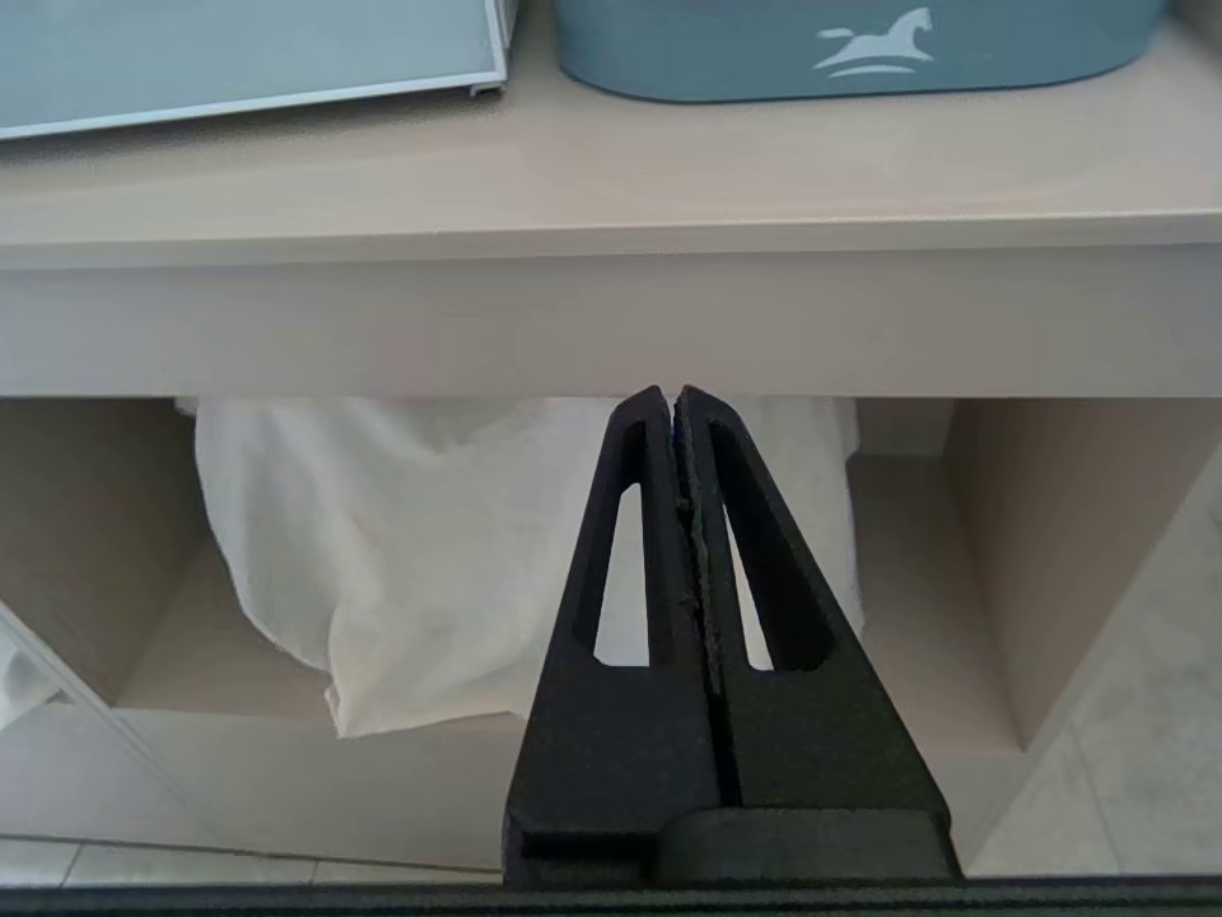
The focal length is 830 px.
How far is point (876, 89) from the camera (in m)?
0.415
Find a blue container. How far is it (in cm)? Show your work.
Pixel: (654, 49)
Edges: (560, 50), (1143, 50)
Size in pixels = 1143 − 560 = 583 px
Actual size ≈ 30.1 cm
Depth = focal length × actual size / size in pixels = 830 × 30.1 / 583 = 42.9 cm
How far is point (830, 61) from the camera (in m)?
0.407
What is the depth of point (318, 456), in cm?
63.3
